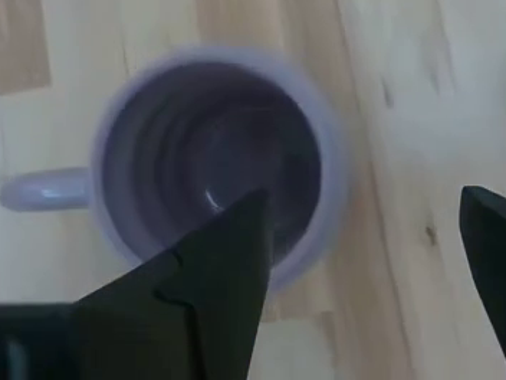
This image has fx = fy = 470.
> If a sensor reports each object's distance from the lens in meters, which reading would be higher, the handle at column 53, row 190 or the lilac mug at column 245, row 143?
the lilac mug
> If I draw an arrow from the gripper to the lilac mug at column 245, row 143, does it point left or right?
left
> If you rotated the image a half turn, which side of the handle at column 53, row 190 would the lilac mug at column 245, row 143 be on, left or right?
left
> Which of the lilac mug at column 245, row 143 or the handle at column 53, row 190 would a ball rolled straight from the camera at constant speed take longer to hit, if aimed at each in turn?
the lilac mug
